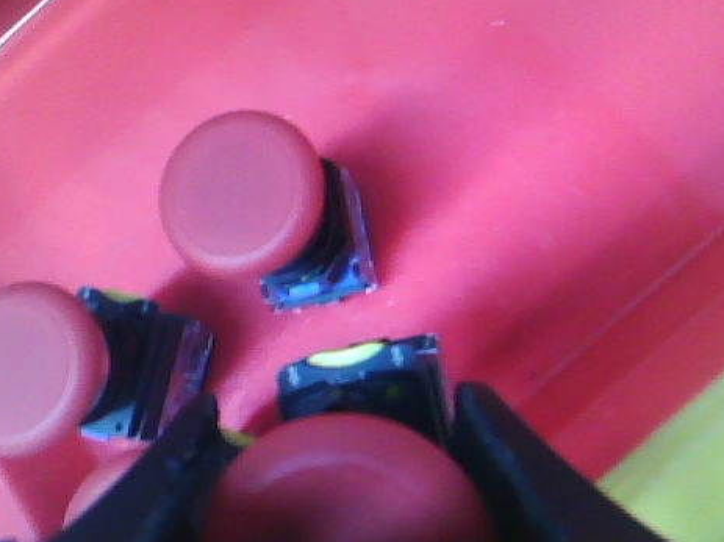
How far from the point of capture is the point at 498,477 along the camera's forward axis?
0.295 feet

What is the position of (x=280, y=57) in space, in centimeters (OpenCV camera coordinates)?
(-2.7, -7.2, 25.5)

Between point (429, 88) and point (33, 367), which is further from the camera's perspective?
point (429, 88)

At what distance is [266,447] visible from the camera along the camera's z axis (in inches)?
3.57

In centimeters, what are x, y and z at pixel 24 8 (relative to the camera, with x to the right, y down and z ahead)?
(-12.2, -9.5, 27.3)

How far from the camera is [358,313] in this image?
0.774 ft

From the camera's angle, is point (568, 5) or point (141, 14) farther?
point (141, 14)

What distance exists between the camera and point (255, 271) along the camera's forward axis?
16.8cm

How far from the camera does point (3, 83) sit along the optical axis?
0.907 ft

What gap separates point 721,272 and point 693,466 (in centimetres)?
5.4

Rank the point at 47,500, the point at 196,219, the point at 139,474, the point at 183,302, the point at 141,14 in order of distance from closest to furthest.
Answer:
the point at 139,474
the point at 196,219
the point at 47,500
the point at 183,302
the point at 141,14

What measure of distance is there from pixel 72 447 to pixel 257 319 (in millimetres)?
71

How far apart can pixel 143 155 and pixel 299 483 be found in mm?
197

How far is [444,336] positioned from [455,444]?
0.12 meters

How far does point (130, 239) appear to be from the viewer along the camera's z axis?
0.26 meters

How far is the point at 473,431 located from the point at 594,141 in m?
0.15

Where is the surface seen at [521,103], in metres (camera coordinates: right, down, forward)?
(0.049, -0.051, 0.235)

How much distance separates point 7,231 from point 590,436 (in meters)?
0.20

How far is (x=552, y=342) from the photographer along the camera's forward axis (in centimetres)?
22.2

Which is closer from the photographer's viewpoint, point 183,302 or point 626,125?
point 626,125

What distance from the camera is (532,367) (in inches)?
8.76

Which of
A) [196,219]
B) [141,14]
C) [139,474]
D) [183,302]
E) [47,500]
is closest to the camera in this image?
[139,474]

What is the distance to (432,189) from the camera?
23.7 centimetres
